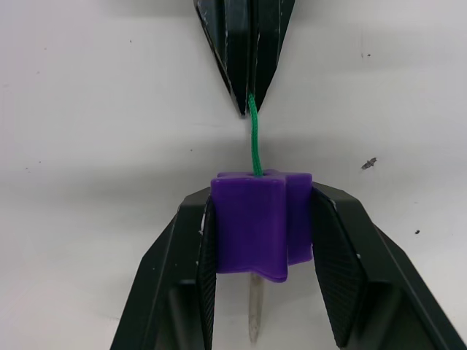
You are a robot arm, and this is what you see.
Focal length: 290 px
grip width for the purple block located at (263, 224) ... 30 mm.
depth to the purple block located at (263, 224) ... 82 mm.
